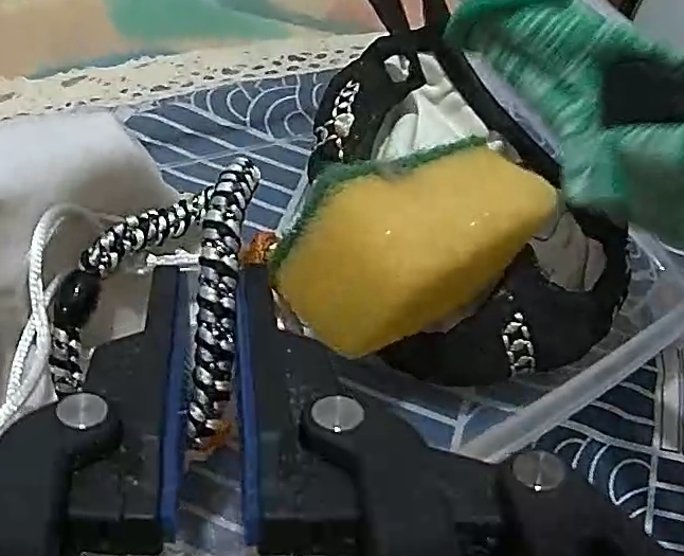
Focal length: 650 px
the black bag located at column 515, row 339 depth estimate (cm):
17.1
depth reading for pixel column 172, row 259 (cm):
13.0
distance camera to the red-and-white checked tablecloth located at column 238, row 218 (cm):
Red-and-white checked tablecloth not found.
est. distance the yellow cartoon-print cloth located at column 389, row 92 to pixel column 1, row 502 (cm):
No yellow cartoon-print cloth visible.
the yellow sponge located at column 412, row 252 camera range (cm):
12.7
